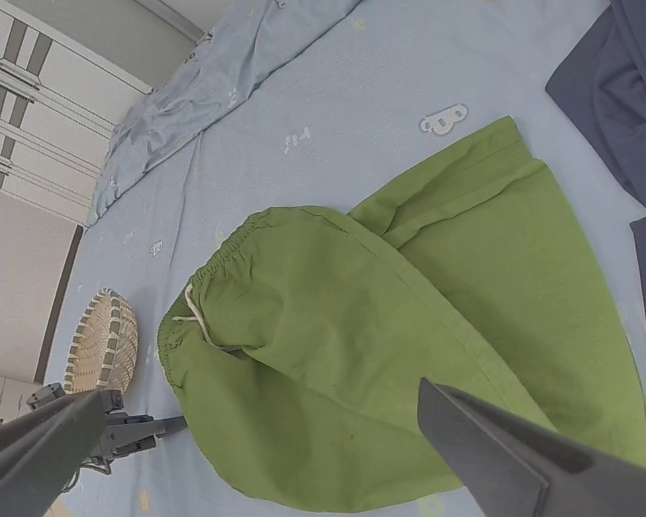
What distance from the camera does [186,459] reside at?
406mm

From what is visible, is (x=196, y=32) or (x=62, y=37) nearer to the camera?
(x=62, y=37)

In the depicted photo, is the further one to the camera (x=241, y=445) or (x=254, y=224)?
(x=254, y=224)

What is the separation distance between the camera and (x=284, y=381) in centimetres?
34.6

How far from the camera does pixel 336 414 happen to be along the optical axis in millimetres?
306

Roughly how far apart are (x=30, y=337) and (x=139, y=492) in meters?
3.230

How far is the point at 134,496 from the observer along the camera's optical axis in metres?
0.438

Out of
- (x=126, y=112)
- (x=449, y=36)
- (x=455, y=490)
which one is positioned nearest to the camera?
(x=455, y=490)

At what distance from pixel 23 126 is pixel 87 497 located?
1.720 m

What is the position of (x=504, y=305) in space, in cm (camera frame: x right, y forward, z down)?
(13.3, 24.4, 3.5)

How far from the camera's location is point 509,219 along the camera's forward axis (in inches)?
10.53

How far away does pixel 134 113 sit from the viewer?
1139mm

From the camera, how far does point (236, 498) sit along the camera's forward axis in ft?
1.106

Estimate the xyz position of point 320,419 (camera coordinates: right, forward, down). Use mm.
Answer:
(1, 312, 151)

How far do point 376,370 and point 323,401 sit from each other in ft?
0.223

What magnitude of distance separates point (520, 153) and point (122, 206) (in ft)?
3.547

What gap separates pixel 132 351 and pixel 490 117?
2.042 ft

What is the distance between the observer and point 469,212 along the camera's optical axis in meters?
0.290

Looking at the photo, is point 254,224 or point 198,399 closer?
point 198,399

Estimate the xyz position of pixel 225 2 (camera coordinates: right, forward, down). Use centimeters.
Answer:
(-42.4, 133.2, -122.7)

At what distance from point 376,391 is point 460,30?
0.411 metres

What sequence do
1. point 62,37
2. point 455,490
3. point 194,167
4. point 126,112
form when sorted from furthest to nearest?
point 126,112
point 62,37
point 194,167
point 455,490

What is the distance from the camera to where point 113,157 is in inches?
41.80
